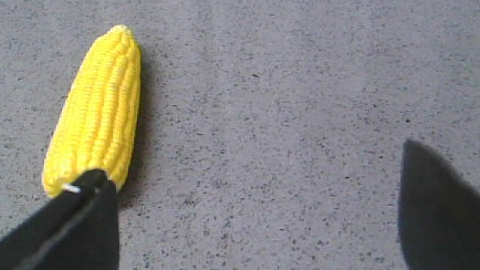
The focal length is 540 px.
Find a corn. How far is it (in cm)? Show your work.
Position in the image: (97, 113)
Opposite edges: (63, 105), (137, 122)
Apparent size = √((137 − 63)² + (122 − 105)²) = 76 px
True size ≈ 5.1 cm
Depth = focal length × true size / apparent size = 540 × 5.1 / 76 = 36.2 cm
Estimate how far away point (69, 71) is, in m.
0.464
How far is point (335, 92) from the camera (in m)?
0.428
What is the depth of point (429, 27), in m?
0.495
